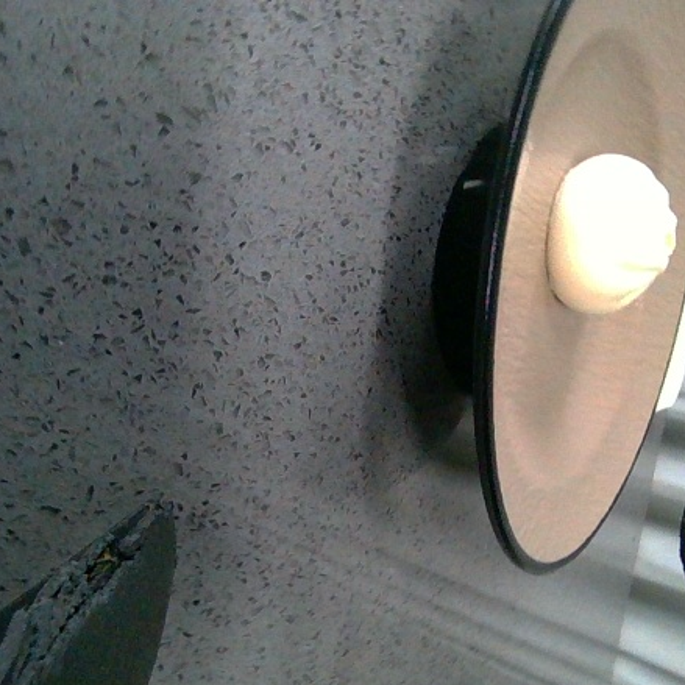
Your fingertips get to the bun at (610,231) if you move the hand 7.7 centimeters to the right, 0.7 centimeters up and 13.6 centimeters forward.
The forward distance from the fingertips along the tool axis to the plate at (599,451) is 15.7 centimeters.
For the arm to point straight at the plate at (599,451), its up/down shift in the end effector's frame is 10.2 centimeters down.
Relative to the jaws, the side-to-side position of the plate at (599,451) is 10.0 centimeters to the right.
